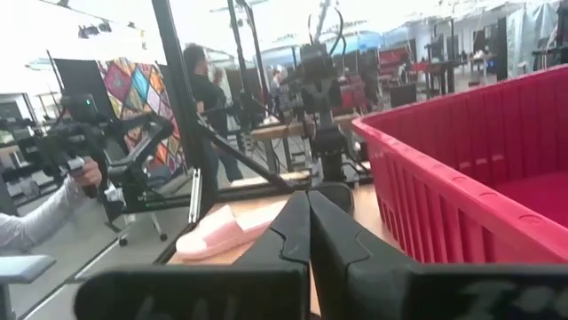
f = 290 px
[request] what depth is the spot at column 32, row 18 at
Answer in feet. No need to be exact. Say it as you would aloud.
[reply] Eleven feet.
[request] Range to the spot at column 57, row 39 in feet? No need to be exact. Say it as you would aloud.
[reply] Twelve feet.
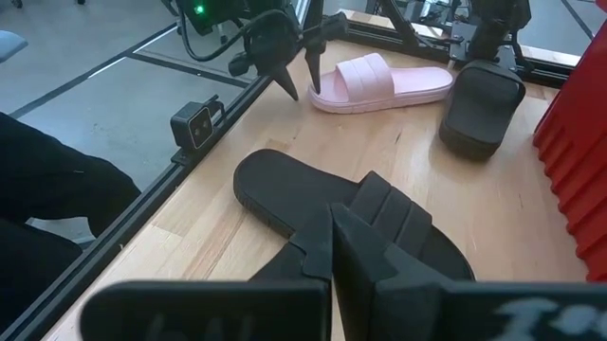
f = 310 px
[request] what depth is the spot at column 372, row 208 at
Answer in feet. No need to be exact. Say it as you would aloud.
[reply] One foot.
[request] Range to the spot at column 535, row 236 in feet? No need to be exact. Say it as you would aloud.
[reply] One foot.
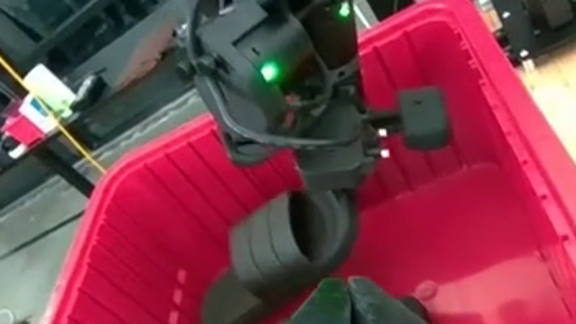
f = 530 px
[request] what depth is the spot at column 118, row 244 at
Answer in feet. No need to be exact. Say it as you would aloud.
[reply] Two feet.
